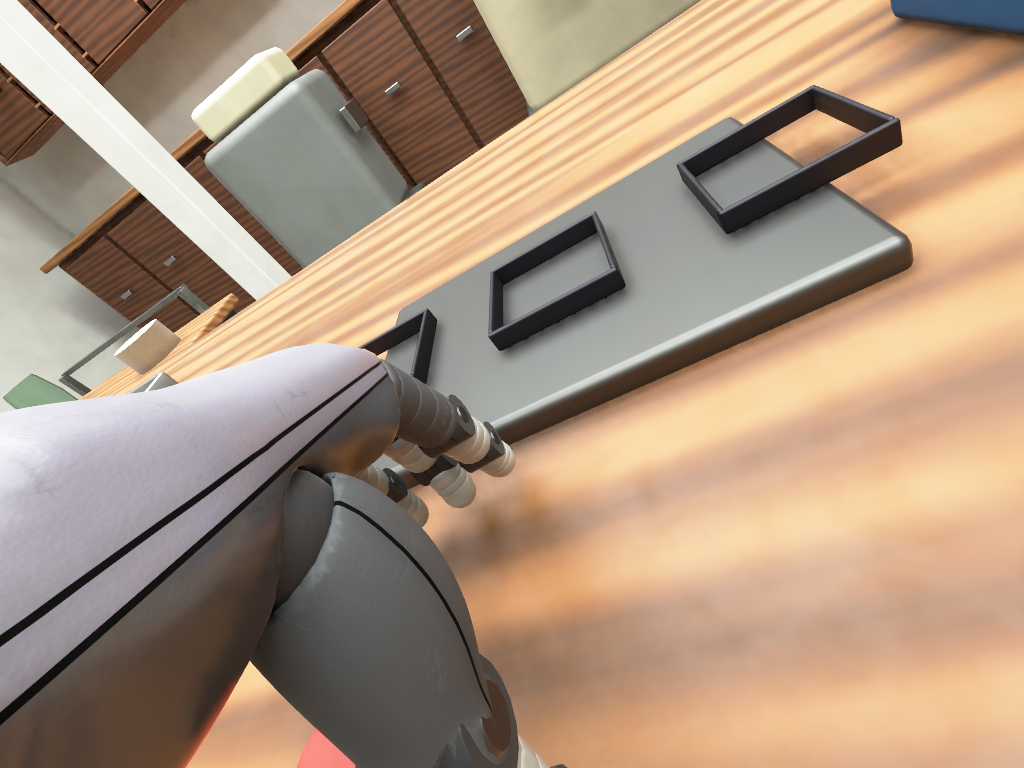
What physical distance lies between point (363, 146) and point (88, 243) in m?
2.88

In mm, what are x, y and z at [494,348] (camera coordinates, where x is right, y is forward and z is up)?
(-9, 273, 19)

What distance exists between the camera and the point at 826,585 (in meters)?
0.13

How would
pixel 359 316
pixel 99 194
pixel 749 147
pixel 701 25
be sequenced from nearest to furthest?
pixel 749 147
pixel 359 316
pixel 701 25
pixel 99 194

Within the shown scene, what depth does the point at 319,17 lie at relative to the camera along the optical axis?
3.98 metres

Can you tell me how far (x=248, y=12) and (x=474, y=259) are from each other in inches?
193.54

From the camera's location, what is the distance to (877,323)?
17.2 cm

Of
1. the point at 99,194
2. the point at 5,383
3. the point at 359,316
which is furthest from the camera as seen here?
the point at 99,194

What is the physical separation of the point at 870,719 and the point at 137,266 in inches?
216.02

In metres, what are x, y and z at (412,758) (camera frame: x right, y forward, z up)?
(-0.015, 0.076, -0.056)

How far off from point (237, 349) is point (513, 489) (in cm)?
56.6

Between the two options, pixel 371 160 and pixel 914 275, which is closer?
pixel 914 275

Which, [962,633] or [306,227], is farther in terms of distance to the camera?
[306,227]

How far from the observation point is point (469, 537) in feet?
0.68

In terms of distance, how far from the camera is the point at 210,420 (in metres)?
0.07

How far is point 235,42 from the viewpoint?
4073 millimetres

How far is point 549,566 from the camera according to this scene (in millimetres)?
178

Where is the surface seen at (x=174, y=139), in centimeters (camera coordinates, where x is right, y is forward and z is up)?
(-297.6, 451.9, 215.6)

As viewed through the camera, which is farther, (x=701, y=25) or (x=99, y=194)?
(x=99, y=194)

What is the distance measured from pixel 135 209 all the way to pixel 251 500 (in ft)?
17.34

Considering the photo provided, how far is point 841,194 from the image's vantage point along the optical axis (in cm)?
20.6

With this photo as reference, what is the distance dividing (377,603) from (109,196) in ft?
20.76

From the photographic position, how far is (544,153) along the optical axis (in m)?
0.50
